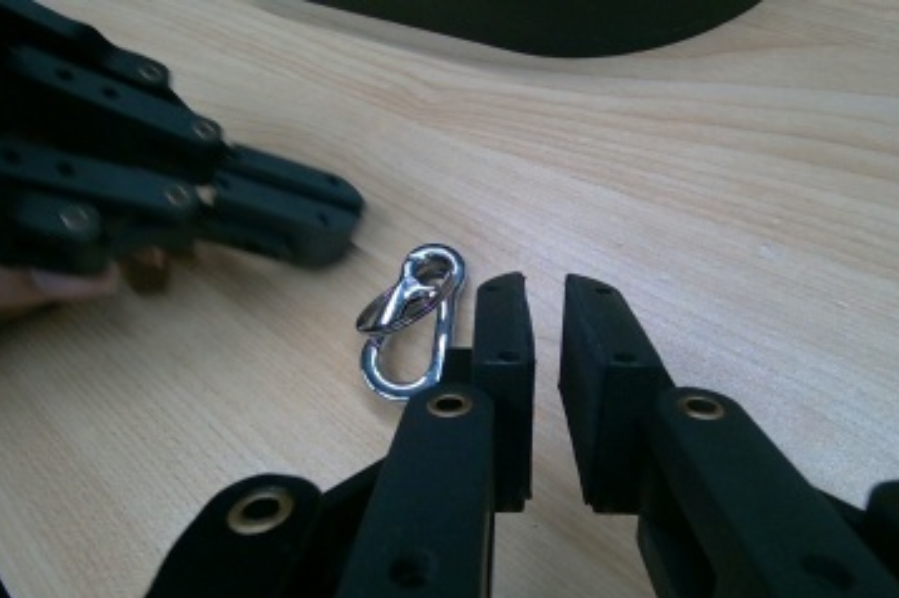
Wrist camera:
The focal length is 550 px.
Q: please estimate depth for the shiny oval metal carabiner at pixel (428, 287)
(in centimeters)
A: 15.4 cm.
